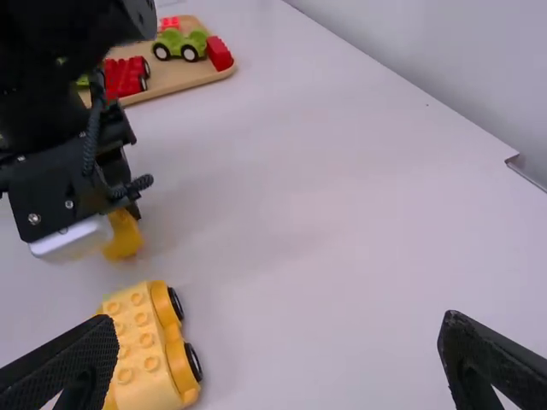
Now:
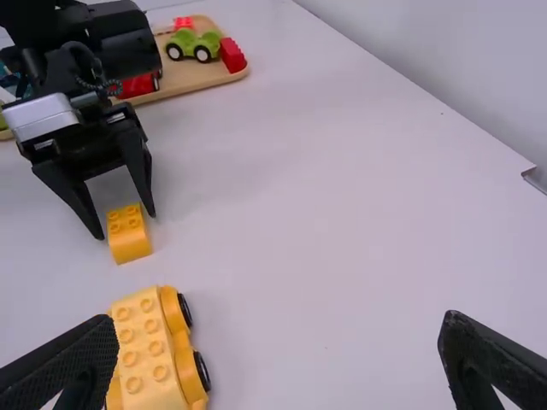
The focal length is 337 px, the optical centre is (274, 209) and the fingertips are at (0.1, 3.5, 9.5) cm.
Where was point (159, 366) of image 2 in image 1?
[149, 357]
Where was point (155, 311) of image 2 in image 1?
[145, 305]
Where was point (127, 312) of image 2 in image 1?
[118, 306]
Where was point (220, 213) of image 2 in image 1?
[209, 210]
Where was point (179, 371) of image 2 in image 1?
[170, 362]
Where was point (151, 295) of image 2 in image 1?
[141, 290]
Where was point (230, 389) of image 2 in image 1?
[221, 379]
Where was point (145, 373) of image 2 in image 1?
[136, 364]
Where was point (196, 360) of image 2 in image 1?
[187, 351]
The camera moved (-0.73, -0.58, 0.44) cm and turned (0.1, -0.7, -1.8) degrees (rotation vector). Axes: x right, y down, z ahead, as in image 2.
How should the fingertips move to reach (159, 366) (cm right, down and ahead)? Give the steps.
Match in image 1: (149, 357)
Lens distortion: small
Without the rotation = (149, 357) rotated by (-0.1, 0.7, 1.8) degrees = (149, 353)
Disparity in y = 353 - 366 = -13 px
Pixels from centre = 353 - 209 = 144 px
Depth = (focal length * move down - pixels from centre * move ahead) / disparity = (337 * (-0.58) - 144 * 0.44) / (-13) = (-195.46 - 63.36) / (-13) = -258.82 / (-13) = 19.9 cm
Right of the camera ≈ -6.9 cm
Down from the camera ≈ 9.4 cm
Offset = (right, down, depth) - fingertips = (-6.9, 9.4, 19.9) - (0.1, 3.5, 9.5) = (-7.0, 5.9, 10.4) cm
Between the fingers? no
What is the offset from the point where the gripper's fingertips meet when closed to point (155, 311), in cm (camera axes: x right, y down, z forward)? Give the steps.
Match in image 1: (145, 305)
Lens distortion: small
Without the rotation = (145, 305) rotated by (-0.1, 0.7, 1.8) degrees = (147, 301)
Disparity in y = 301 - 311 = -10 px
Pixels from centre = 301 - 209 = 92 px
Depth = (focal length * move down - pixels from centre * move ahead) / disparity = (337 * (-0.58) - 92 * 0.44) / (-10) = (-195.46 - 40.48) / (-10) = -235.94 / (-10) = 23.6 cm
Right of the camera = (x - centre x) * depth / focal length = (155 - 274) * 23.6 / 337 = -8.3 cm
Down from the camera = (y - centre y) * depth / focal length = (311 - 209) * 23.6 / 337 = 7.1 cm
Offset = (right, down, depth) - fingertips = (-8.3, 7.1, 23.6) - (0.1, 3.5, 9.5) = (-8.4, 3.6, 14.1) cm
Between the fingers? no
